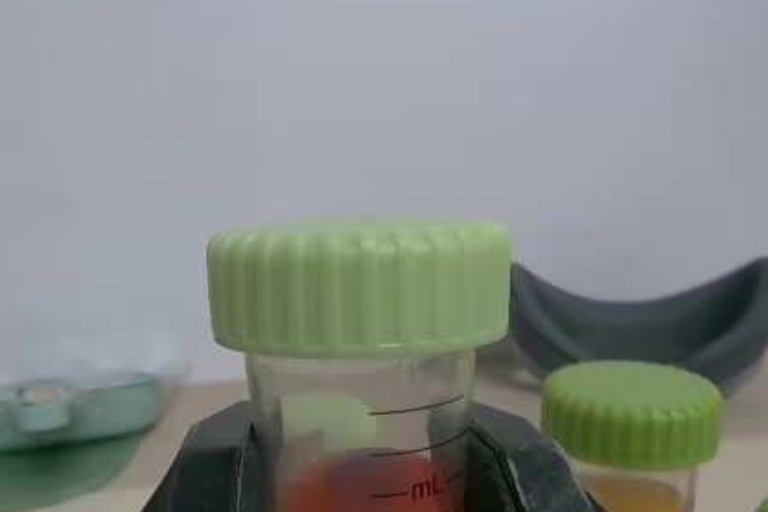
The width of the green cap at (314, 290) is 13 millimeters.
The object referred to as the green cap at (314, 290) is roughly 31 millimeters long.
